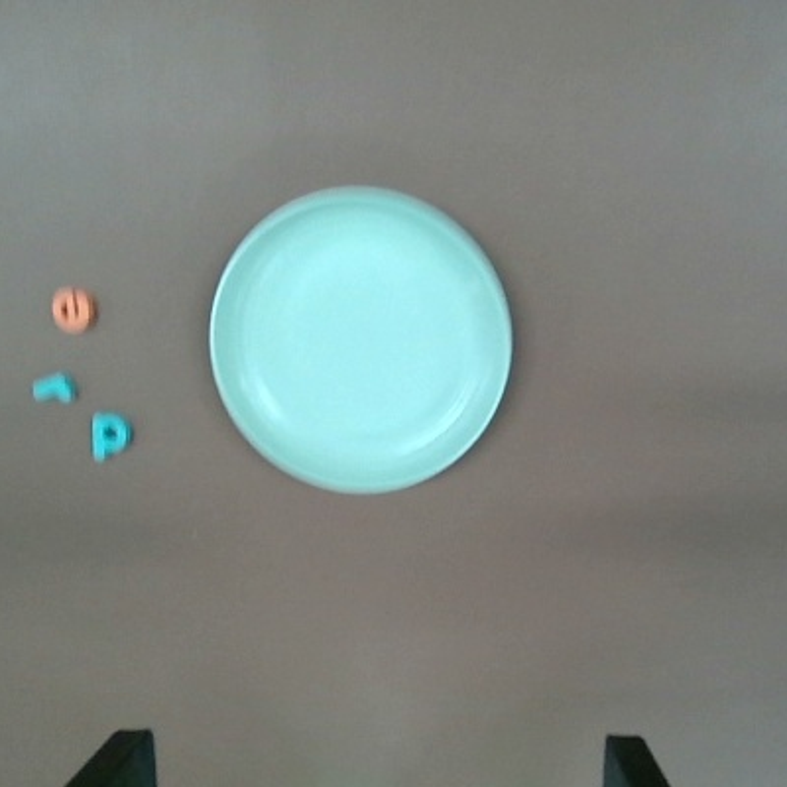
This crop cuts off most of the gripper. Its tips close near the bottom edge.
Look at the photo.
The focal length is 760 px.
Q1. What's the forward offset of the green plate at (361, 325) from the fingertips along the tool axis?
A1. 37.3 cm

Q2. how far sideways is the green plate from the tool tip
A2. 3.8 cm left

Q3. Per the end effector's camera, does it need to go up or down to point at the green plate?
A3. Up

